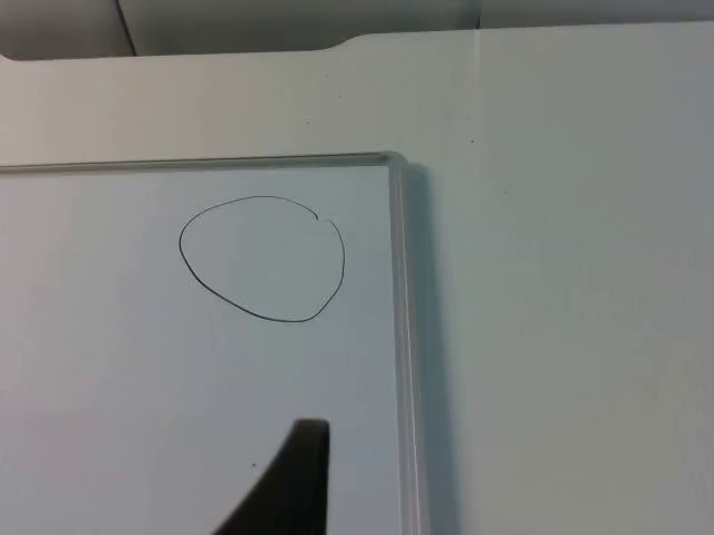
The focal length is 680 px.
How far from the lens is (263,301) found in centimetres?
48.7

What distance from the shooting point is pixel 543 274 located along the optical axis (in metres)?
0.495

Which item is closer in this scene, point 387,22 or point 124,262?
point 124,262

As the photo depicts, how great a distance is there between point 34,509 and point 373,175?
34.9cm

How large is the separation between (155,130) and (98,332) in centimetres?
24.3

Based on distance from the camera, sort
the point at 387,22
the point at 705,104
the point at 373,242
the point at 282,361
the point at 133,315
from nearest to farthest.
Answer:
the point at 282,361, the point at 133,315, the point at 373,242, the point at 705,104, the point at 387,22

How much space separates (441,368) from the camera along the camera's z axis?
44.7 cm

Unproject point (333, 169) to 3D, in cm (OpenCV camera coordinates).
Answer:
(-2.0, -10.1, 58.3)

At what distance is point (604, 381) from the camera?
433mm

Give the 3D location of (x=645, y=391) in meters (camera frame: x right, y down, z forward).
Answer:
(0.180, 0.065, 0.426)

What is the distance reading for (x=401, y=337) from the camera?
46.2 centimetres

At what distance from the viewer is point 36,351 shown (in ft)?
1.542

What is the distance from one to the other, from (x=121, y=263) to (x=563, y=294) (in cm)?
32.9

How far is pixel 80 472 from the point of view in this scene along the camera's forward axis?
40.9 centimetres

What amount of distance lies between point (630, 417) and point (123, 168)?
1.483 ft

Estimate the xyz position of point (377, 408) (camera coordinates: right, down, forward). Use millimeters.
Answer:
(14, 76, 426)

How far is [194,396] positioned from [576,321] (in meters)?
0.259

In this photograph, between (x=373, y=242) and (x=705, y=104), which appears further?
(x=705, y=104)

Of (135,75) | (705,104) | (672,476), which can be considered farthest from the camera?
(135,75)

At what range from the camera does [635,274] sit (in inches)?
19.28

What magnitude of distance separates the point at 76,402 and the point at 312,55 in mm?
443

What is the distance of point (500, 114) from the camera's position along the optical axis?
2.059ft

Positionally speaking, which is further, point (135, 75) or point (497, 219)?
point (135, 75)
